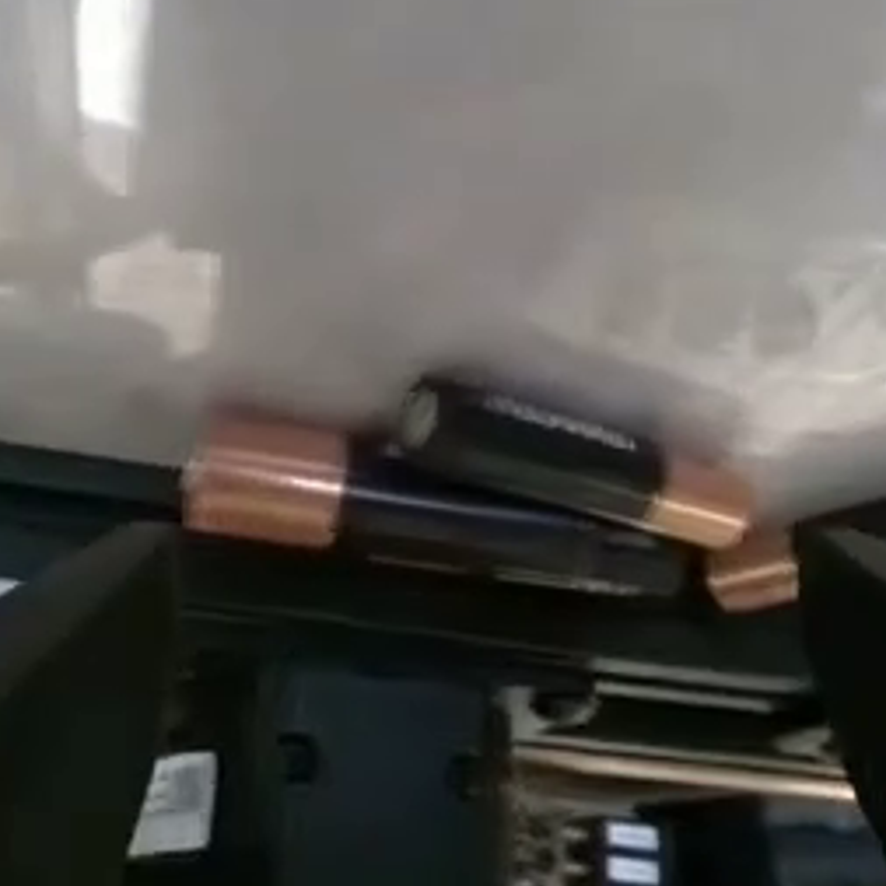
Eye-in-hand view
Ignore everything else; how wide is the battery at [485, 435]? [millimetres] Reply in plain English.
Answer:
For the battery at [485, 435], the width is 10 millimetres.
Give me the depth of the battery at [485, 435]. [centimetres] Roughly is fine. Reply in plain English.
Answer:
Looking through the camera, the battery at [485, 435] is about 13 centimetres away.
